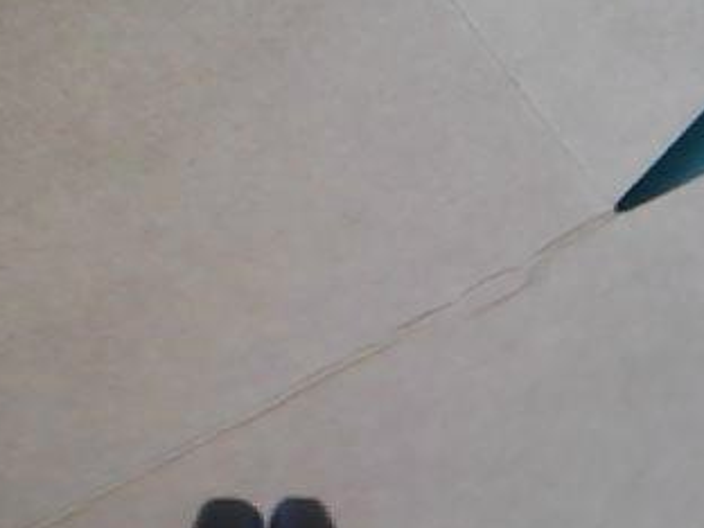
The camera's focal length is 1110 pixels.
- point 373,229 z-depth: 10.1 inches
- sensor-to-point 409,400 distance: 9.3 inches
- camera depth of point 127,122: 10.6 inches
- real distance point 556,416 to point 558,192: 2.2 inches
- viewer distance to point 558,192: 10.4 inches
